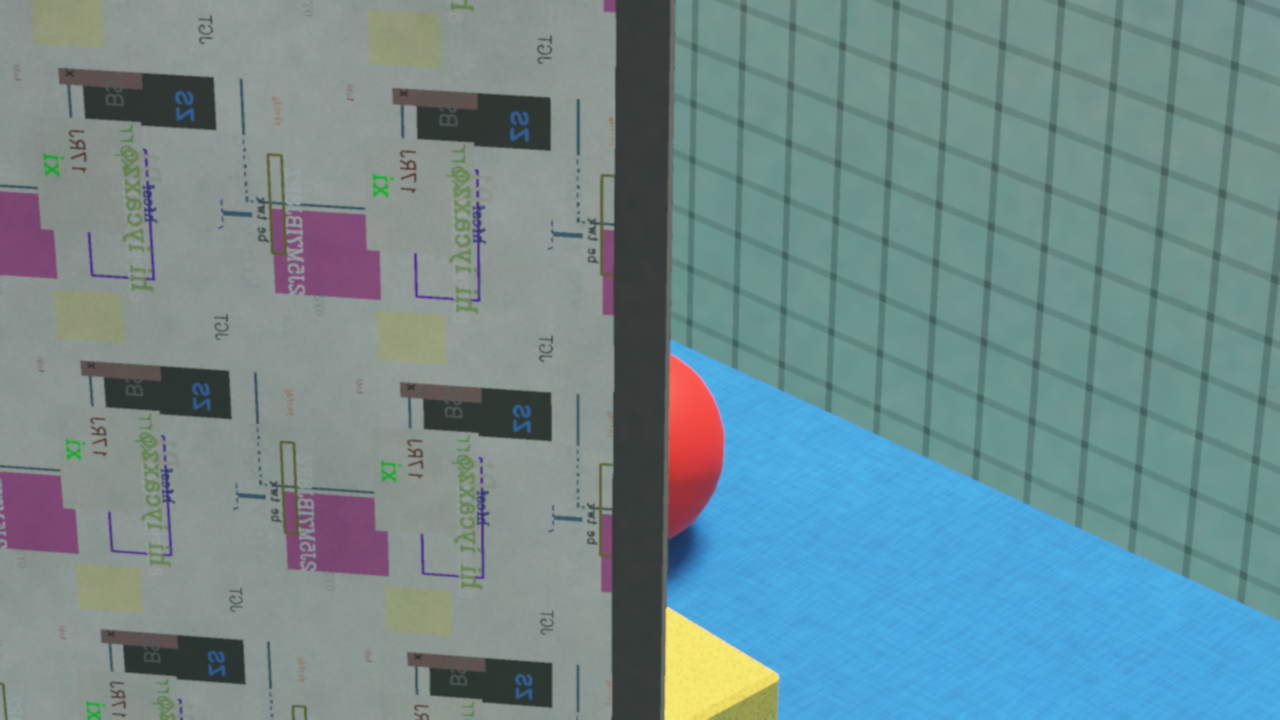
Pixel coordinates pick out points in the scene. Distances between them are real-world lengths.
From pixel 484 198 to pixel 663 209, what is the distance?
0.03 metres

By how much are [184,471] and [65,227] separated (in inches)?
2.01

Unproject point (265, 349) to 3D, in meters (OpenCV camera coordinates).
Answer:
(-0.065, -0.002, 0.660)

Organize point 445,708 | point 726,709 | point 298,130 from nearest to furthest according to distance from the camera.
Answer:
point 298,130 < point 445,708 < point 726,709

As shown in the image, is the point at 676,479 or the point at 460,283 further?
the point at 676,479

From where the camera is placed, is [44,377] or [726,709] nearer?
[44,377]

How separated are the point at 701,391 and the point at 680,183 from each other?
581 millimetres

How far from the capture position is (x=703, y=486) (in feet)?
4.08

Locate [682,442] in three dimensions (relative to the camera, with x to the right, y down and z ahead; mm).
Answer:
(14, 27, 1232)

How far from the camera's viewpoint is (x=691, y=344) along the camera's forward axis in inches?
73.20

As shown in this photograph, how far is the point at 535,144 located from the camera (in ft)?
2.08

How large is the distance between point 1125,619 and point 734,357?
62.4 centimetres

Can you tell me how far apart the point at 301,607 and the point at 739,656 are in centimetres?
47.8

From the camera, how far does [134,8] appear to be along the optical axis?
0.63 metres

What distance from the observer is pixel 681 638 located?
1.16 metres

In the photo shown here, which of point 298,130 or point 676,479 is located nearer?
point 298,130

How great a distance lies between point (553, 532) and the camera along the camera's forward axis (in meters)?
0.67

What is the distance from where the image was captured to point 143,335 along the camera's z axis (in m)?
0.66

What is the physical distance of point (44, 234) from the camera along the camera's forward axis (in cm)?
65.4

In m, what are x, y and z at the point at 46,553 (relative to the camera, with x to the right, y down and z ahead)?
(-0.107, 0.035, 0.687)

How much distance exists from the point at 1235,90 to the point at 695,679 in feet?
1.72

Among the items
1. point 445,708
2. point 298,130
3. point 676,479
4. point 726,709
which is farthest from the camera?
point 676,479

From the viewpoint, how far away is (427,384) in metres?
0.66
